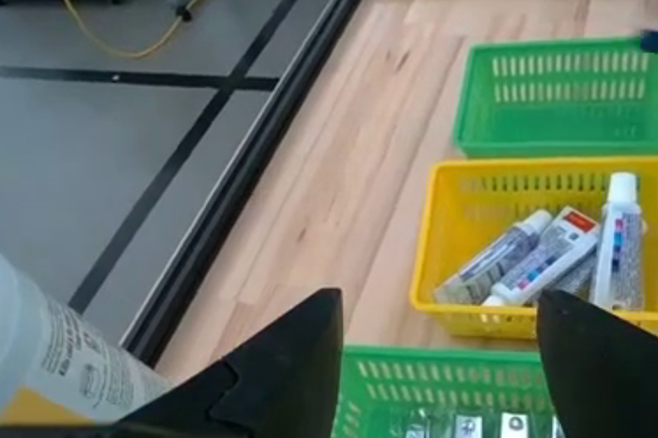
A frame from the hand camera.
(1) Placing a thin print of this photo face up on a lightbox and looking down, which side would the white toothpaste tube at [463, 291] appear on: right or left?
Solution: right
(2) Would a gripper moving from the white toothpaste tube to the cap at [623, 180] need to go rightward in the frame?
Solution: yes
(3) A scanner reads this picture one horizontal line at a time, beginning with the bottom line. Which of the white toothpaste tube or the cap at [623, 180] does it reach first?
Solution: the white toothpaste tube
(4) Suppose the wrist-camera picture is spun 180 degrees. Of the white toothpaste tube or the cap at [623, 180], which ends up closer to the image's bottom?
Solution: the cap
